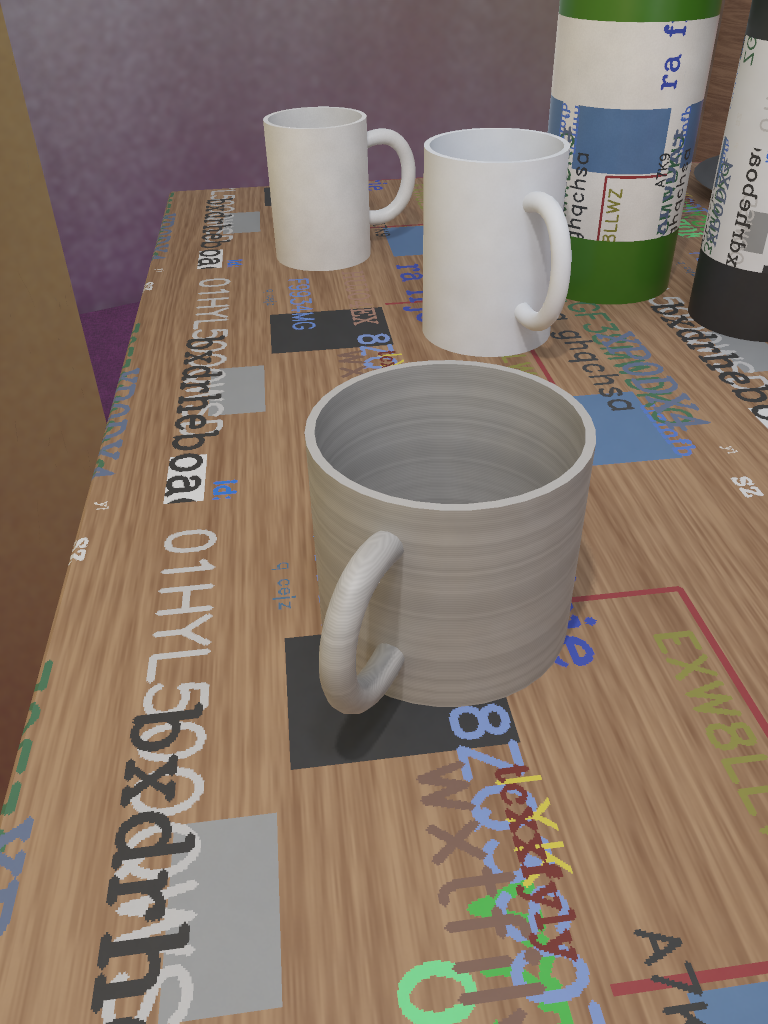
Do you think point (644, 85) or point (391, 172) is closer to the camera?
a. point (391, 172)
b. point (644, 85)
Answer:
b
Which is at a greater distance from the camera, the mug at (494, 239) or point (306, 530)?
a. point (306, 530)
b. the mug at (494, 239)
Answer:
b
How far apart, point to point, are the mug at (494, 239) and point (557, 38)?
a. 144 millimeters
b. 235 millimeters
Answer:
a
